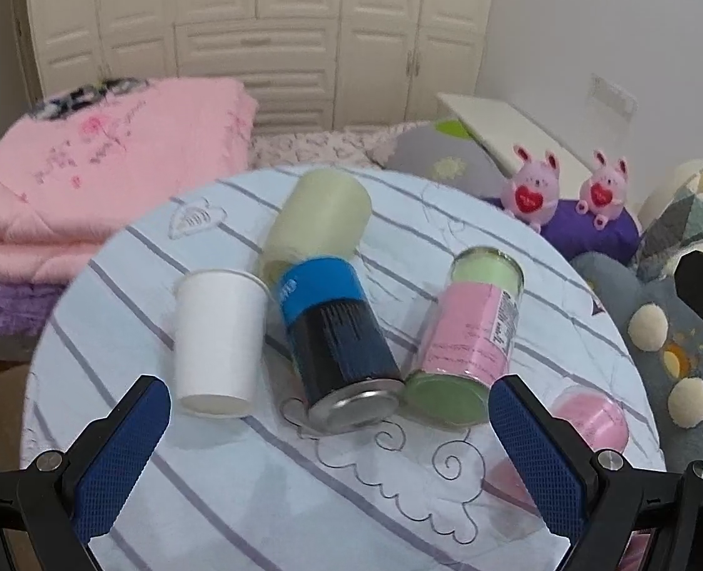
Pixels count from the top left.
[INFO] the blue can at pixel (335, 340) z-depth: 0.23 m.
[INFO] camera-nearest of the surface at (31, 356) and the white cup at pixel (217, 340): The white cup at pixel (217, 340).
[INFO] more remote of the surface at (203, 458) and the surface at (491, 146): The surface at (491, 146).
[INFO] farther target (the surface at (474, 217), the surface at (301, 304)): The surface at (474, 217).
